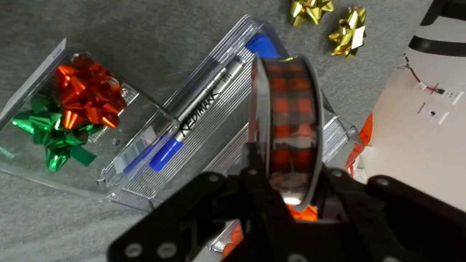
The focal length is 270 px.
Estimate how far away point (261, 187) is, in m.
0.108
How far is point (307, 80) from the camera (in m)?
0.146
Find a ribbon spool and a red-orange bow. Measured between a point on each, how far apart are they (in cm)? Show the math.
Ribbon spool: at (285, 117), depth ≈ 13.6 cm
Red-orange bow: at (91, 98), depth ≈ 20.9 cm
Difference across the image ≈ 13.9 cm
Depth difference = 20.9 − 13.6 = 7.3 cm
Total distance = √(difference across the image² + depth difference²) = √(13.9² + 7.3²) = 15.7 cm
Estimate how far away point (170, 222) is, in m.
0.091
